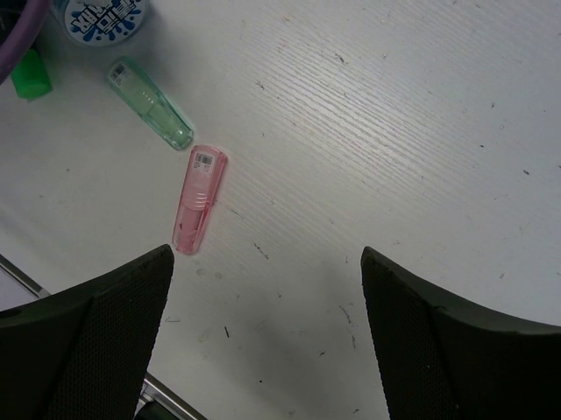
In this wrist-cam shot, is the green cap right of the fingers? Answer yes or no. -> no
tcp to the green cap along the approach axis, how far
Give it in mm. Leave out the unit. -> 173
